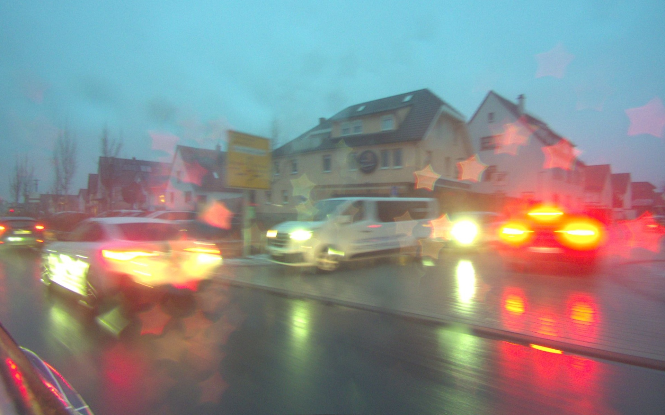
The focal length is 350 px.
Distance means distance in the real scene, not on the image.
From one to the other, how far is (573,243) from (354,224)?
4.97m

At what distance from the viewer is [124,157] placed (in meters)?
17.3

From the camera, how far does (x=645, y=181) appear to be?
2009cm

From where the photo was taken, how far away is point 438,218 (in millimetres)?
10829

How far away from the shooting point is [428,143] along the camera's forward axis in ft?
84.1

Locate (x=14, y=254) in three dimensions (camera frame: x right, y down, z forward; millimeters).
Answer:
(-11909, 1787, 13132)

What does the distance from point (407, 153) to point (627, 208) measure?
79.6 metres

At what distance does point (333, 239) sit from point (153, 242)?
15.1ft

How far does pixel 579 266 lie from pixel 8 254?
18783mm

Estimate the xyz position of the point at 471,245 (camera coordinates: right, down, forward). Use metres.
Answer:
(5.33, 1.40, 12.81)

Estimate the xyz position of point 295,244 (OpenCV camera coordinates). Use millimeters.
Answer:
(-747, 893, 8242)

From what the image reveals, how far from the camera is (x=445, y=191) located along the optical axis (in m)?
25.9

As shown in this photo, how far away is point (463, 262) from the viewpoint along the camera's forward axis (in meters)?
9.70

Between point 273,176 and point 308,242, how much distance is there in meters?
4.36

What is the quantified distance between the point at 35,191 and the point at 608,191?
294 feet

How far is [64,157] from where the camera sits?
2141 centimetres

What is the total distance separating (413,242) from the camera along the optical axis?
403 inches

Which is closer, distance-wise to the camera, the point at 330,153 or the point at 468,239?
the point at 468,239

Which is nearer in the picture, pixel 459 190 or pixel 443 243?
pixel 443 243

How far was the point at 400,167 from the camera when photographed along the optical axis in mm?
24612

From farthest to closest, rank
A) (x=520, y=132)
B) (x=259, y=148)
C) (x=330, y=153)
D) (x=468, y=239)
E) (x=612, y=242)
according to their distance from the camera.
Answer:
(x=520, y=132)
(x=330, y=153)
(x=468, y=239)
(x=259, y=148)
(x=612, y=242)

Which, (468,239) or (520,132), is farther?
(520,132)

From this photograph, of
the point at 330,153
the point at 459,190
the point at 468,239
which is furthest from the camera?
the point at 330,153
